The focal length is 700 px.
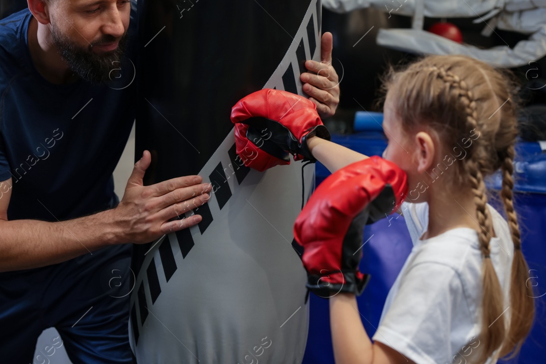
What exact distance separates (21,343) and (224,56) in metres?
0.80

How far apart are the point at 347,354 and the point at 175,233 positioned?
1.28 ft

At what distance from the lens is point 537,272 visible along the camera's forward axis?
157 cm

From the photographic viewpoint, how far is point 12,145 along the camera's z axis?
1.30 metres

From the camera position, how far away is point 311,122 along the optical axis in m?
1.07

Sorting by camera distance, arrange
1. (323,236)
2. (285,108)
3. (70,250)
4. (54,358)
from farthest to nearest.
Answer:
(54,358) → (70,250) → (285,108) → (323,236)

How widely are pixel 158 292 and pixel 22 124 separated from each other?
0.45 m

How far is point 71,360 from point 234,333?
537mm

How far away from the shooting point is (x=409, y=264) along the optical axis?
925 mm

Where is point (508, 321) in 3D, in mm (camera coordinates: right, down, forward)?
(304, 180, 930)

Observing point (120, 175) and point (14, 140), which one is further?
point (120, 175)

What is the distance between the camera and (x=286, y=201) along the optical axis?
1.13 metres

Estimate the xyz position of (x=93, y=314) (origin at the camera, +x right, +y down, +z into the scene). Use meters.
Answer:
(-0.38, 0.28, 1.46)

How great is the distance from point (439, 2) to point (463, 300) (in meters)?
1.85

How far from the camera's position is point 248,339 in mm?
1083

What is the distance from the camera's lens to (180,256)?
1.11 metres

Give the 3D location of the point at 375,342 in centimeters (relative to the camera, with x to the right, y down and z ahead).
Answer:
(13, 20, 87)

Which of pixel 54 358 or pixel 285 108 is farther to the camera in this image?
pixel 54 358

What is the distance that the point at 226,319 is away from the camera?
1079 mm

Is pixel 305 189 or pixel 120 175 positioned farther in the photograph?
pixel 120 175

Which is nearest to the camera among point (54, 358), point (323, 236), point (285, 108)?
point (323, 236)

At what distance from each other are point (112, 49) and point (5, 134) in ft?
0.88

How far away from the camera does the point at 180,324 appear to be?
110cm
